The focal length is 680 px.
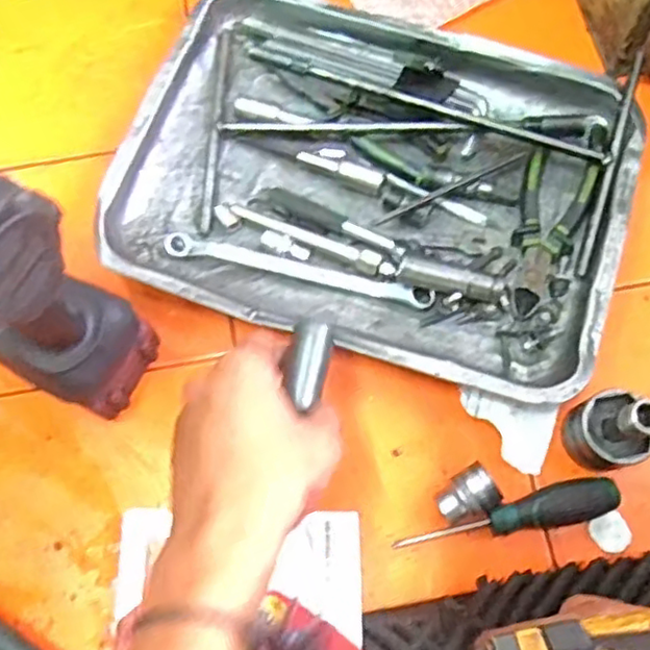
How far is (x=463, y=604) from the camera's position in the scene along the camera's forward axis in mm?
453

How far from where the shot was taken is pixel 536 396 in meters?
0.471

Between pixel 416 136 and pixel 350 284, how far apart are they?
0.145 metres

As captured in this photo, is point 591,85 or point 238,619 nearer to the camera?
point 238,619

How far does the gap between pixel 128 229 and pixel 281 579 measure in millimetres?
291

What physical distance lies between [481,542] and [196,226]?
324 millimetres

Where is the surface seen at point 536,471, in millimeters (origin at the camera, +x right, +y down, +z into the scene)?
(155, 107, 498)

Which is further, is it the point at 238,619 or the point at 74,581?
the point at 74,581

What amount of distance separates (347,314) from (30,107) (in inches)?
13.33

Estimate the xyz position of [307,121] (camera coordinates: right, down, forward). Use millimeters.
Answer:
(-14, -171, 574)

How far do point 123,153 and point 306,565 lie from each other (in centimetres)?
34.3

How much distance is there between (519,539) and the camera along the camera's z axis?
19.14 inches

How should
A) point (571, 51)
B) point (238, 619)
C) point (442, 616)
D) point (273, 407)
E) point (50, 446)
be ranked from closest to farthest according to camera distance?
point (238, 619), point (273, 407), point (442, 616), point (50, 446), point (571, 51)

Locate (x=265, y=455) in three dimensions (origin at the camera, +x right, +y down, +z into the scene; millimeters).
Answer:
(-27, 59, 307)

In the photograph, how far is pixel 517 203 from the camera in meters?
0.562

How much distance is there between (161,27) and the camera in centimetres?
63.3

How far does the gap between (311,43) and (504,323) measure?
0.971 feet

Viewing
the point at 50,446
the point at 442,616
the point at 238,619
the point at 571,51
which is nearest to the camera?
the point at 238,619

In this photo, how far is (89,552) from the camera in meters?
0.487

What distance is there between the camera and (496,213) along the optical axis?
0.559 m

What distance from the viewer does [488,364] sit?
0.504 m

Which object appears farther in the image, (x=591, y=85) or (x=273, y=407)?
(x=591, y=85)

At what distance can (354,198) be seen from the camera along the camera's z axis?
0.567 metres
